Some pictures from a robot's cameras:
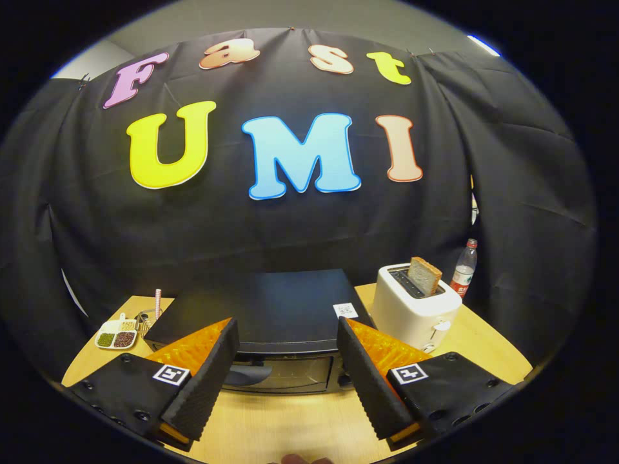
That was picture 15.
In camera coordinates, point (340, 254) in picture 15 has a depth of 0.68 m.
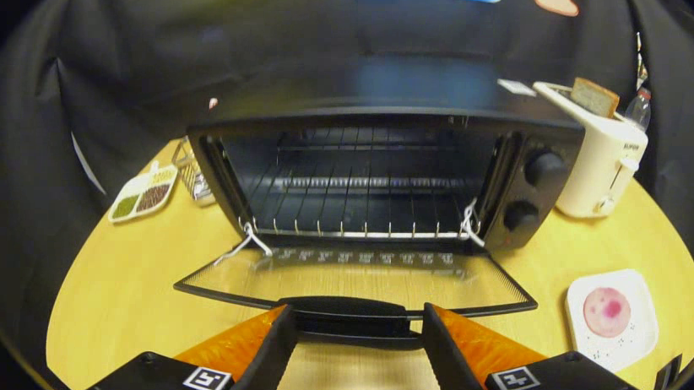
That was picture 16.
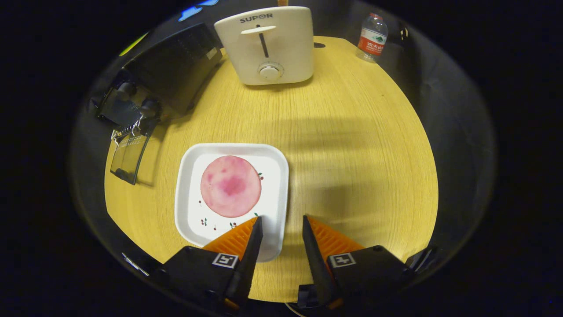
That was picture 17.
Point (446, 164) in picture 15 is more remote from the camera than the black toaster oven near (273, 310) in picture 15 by 0.39 m.
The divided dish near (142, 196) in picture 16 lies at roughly 0.38 m from the camera.
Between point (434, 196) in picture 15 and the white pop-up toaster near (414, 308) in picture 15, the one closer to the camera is the white pop-up toaster near (414, 308) in picture 15.
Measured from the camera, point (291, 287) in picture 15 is 0.35 m away.
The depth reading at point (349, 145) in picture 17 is 0.15 m.
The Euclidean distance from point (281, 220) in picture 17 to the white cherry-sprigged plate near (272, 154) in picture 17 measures 0.08 m.
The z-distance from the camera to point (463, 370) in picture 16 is 0.07 m.
